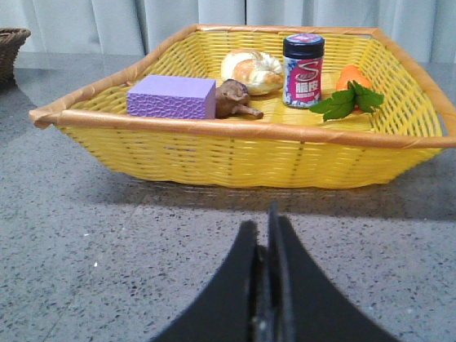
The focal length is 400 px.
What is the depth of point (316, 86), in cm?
47.0
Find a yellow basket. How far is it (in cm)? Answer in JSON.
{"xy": [289, 148], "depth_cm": 26.0}
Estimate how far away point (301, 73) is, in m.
0.456
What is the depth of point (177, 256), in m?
0.249
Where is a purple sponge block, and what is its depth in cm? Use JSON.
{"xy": [169, 96], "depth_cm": 30.3}
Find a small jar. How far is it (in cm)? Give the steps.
Pixel: (303, 49)
Edge pixels: (303, 33), (303, 107)
Span in the image = 107 - 33 = 74 px
Actual span ≈ 8.4 cm
Distance = focal length × actual span / span in the image = 400 × 8.4 / 74 = 45.4 cm
